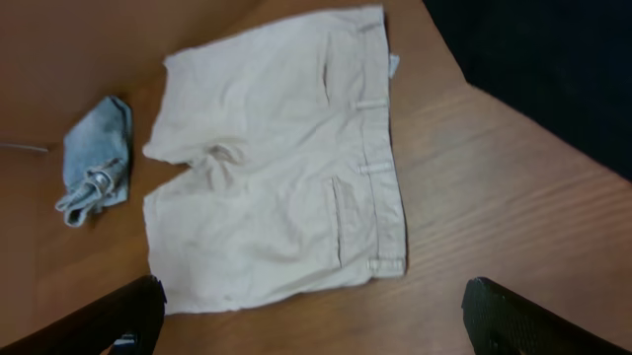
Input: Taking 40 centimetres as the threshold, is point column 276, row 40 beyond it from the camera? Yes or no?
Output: Yes.
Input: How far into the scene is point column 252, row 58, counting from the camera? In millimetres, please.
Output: 651 millimetres, roughly.
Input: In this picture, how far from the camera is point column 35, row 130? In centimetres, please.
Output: Depth: 85.5 centimetres.
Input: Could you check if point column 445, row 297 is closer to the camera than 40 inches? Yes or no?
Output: Yes.
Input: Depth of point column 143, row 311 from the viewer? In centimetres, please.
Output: About 8.4 centimetres.
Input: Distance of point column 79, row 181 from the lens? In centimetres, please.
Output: Estimated at 76.8 centimetres.
